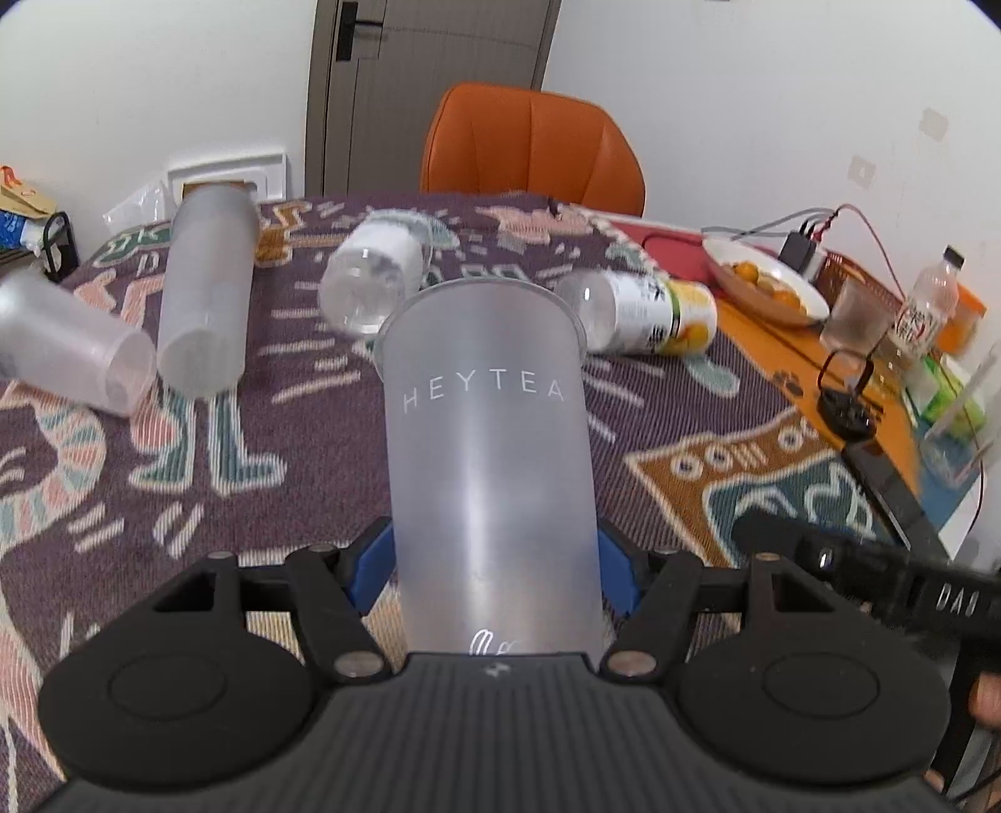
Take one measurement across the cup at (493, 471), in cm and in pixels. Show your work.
Physical size ≈ 5.9 cm
Edge pixels: (390, 480), (591, 464)
Apparent size = √((591 − 390)² + (480 − 464)²) = 202 px
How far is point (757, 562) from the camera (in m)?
0.087
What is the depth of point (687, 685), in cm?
5.2
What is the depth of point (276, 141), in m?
1.309
